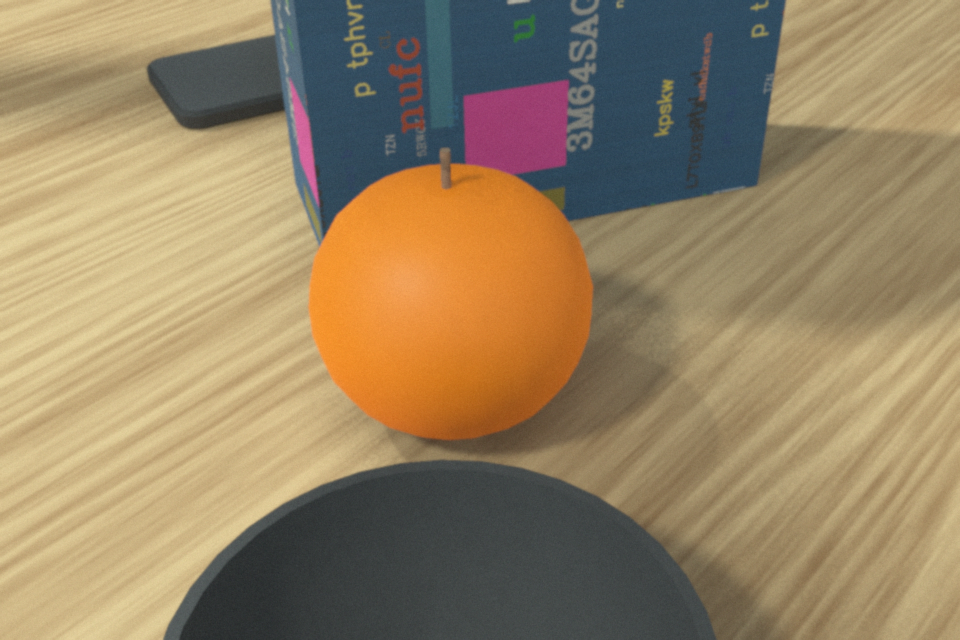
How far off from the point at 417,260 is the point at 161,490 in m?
0.095

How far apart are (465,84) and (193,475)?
5.82 inches

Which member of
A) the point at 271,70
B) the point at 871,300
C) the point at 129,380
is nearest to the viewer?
the point at 129,380

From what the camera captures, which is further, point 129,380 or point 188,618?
point 129,380

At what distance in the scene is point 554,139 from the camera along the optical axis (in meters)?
0.362

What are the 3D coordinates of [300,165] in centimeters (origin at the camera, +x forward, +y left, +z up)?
(37.8, 6.4, 5.5)

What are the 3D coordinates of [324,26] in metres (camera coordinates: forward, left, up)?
(0.315, 0.046, 0.087)

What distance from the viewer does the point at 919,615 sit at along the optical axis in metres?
0.244

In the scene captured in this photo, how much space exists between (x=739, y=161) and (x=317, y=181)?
156mm

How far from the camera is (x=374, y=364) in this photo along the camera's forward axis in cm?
25.7

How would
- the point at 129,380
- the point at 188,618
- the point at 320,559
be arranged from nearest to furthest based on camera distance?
the point at 188,618, the point at 320,559, the point at 129,380

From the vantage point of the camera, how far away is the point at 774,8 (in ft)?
1.180

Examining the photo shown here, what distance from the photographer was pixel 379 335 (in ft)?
0.832

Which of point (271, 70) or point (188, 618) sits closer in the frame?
point (188, 618)

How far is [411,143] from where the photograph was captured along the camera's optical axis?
0.346 metres

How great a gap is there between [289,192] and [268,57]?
0.371ft

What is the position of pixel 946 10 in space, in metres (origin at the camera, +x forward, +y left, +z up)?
(0.543, -0.238, 0.158)

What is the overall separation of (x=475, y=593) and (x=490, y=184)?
0.100 meters

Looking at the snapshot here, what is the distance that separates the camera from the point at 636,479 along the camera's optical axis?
280 millimetres

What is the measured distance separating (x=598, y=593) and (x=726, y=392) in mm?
101

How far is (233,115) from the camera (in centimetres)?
45.1

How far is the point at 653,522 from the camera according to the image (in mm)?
268
